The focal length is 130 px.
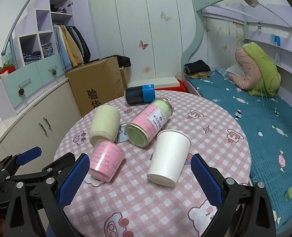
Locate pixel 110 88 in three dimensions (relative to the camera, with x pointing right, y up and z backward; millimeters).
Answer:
(-314, 265, -1069)

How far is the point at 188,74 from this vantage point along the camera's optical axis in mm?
1451

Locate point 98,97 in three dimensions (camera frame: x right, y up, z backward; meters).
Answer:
(-0.442, 0.194, -1.118)

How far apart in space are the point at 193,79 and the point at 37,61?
164.3cm

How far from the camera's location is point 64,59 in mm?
989

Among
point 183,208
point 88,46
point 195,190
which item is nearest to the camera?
point 183,208

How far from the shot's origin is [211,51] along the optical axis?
4.760 ft

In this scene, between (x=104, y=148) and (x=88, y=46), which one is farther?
(x=88, y=46)

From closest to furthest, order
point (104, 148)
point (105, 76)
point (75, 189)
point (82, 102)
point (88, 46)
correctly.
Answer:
point (75, 189) → point (104, 148) → point (105, 76) → point (82, 102) → point (88, 46)

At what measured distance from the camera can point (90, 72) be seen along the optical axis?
3.162ft

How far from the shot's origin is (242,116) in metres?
0.740

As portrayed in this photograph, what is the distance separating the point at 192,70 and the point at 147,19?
88.2 centimetres

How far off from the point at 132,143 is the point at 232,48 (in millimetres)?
2057

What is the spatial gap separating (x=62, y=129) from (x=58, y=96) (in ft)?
0.952

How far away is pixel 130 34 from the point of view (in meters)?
1.372

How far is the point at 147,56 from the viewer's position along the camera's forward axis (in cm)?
155.8

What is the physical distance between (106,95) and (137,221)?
42.68 inches

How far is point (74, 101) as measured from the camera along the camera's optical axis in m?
1.120

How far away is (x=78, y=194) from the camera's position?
20.0 centimetres

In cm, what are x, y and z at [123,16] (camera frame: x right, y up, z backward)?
(-26.7, 132.7, -121.7)

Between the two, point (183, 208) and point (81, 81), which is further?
point (81, 81)

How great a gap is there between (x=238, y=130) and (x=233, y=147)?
0.238 ft

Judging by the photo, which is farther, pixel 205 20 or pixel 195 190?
pixel 205 20
